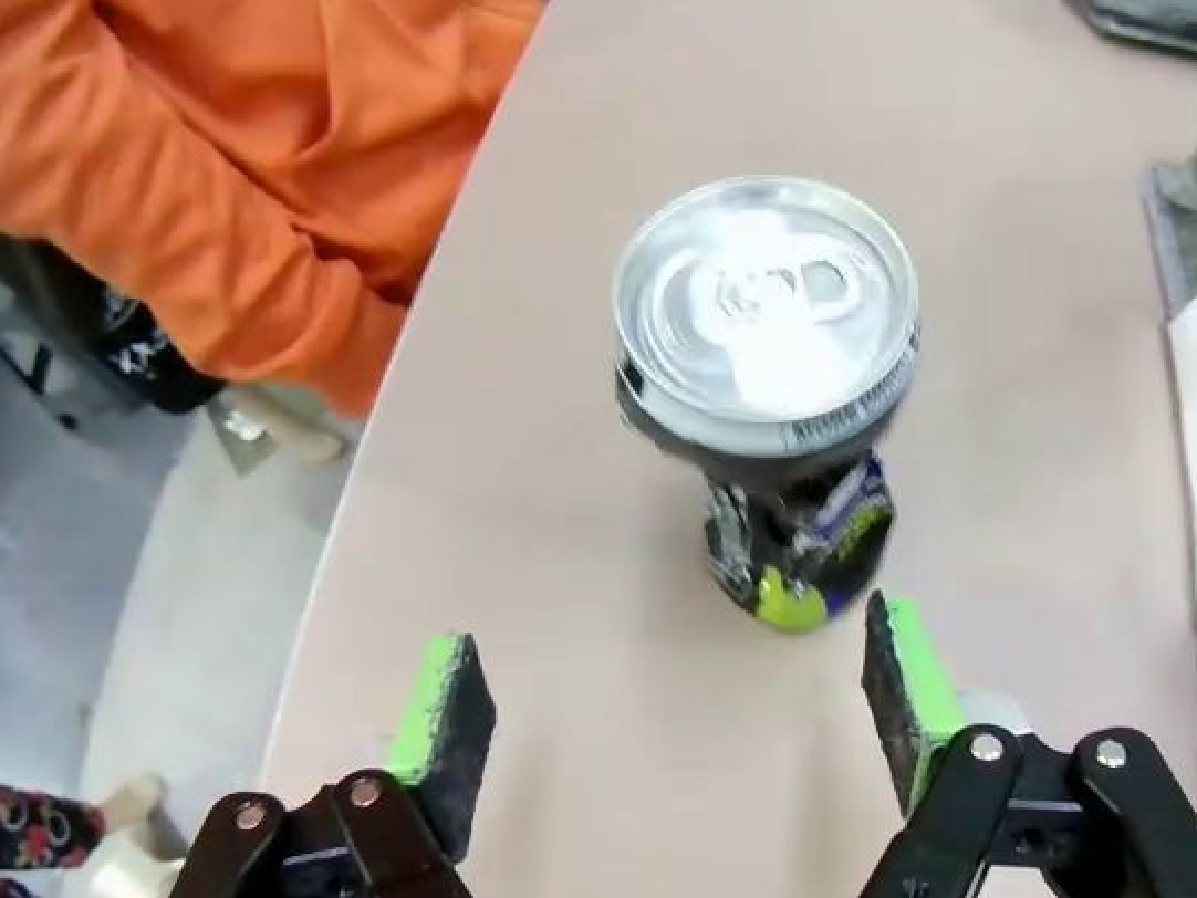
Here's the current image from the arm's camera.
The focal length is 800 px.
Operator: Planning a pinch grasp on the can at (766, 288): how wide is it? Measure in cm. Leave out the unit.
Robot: 4.8
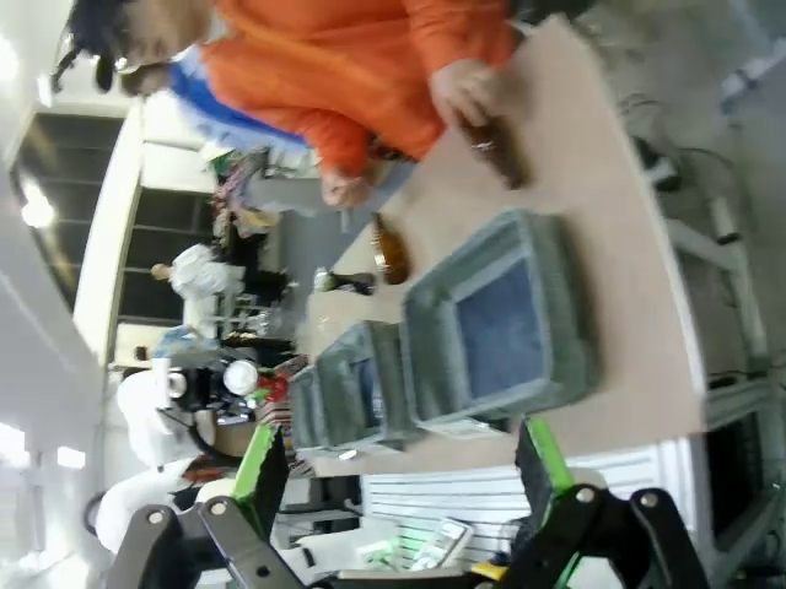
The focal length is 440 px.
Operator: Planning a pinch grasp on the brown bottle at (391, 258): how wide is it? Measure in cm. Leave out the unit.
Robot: 6.4
